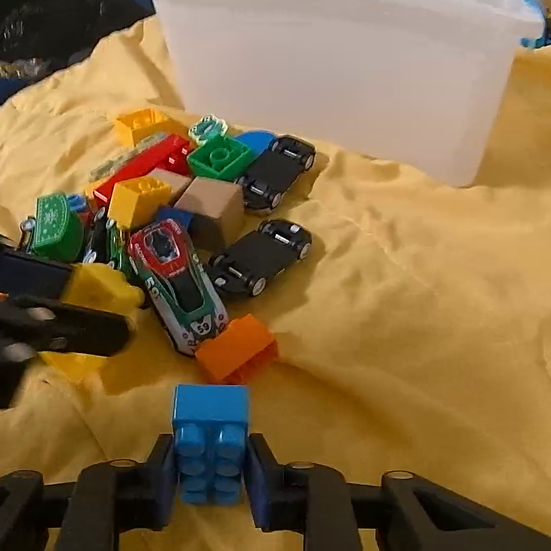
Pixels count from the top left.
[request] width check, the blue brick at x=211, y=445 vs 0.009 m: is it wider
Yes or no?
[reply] yes
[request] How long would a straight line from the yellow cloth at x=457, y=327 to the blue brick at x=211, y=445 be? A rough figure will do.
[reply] 6 in
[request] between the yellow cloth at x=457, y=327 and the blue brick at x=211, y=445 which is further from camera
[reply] the yellow cloth
